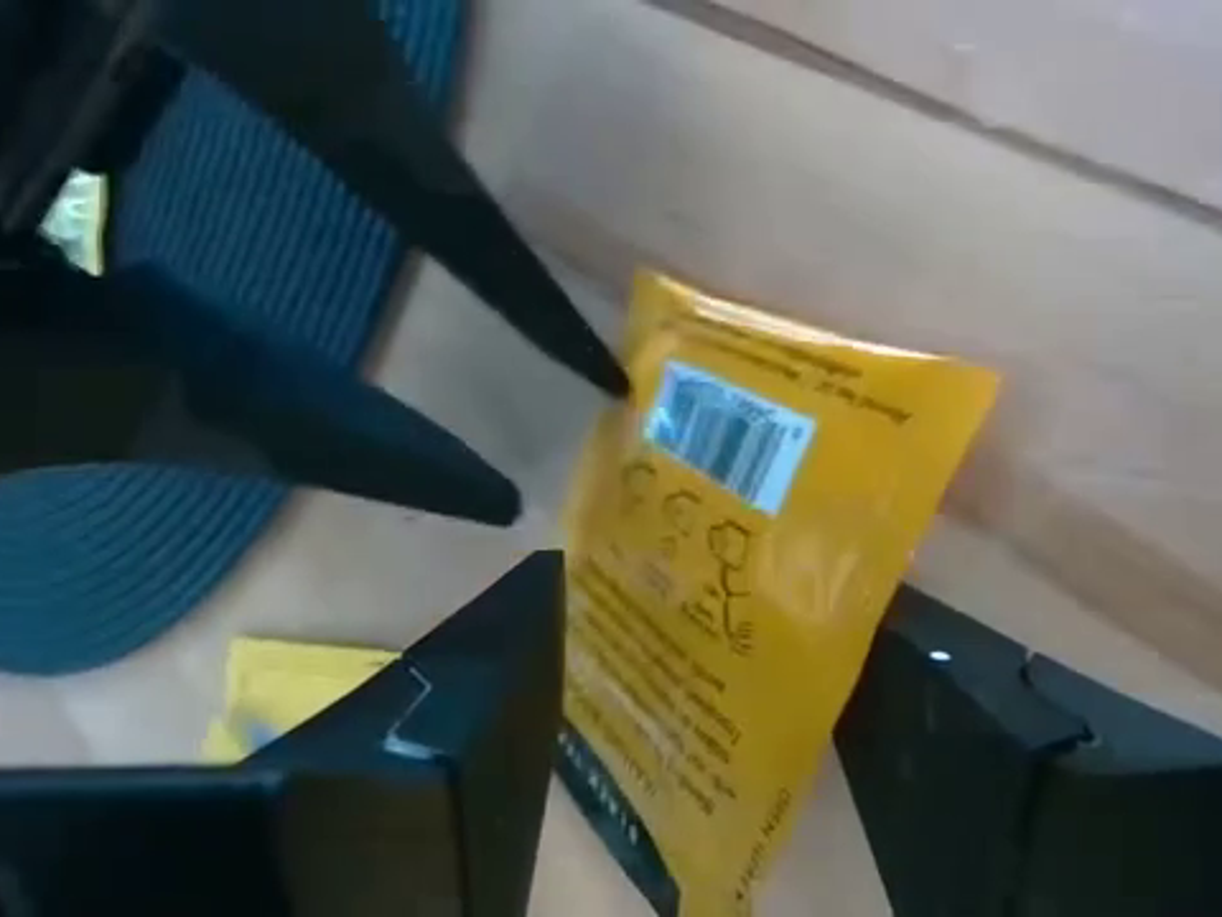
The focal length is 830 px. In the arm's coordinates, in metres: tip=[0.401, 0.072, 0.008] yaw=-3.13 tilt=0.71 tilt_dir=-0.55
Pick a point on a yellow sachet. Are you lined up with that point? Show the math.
Yellow sachet: at (767, 467)
Spot straight below the gripper: (702, 596)
Offset right in the picture: about 0.009 m
Offset up in the picture: about 0.017 m
Picture right, in the arm's axes = (cos(yaw), sin(yaw)) = (cos(-3.13), sin(-3.13)) = (-1.000, -0.012)
Picture up, in the arm's axes = (-sin(yaw), cos(yaw)) = (0.012, -1.000)
Move = offset right * picture right + offset up * picture up = 0.009 * (-1.000, -0.012) + 0.017 * (0.012, -1.000) = (-0.009, -0.017) m
Goal = tip + move = (0.401, 0.072) + (-0.009, -0.017) = (0.392, 0.055) m
Distance to move = sqrt((-0.009)^2 + (-0.017)^2) = 0.019 m
Lined up (within 0.02 m)? 0.019 < 0.02, so yes
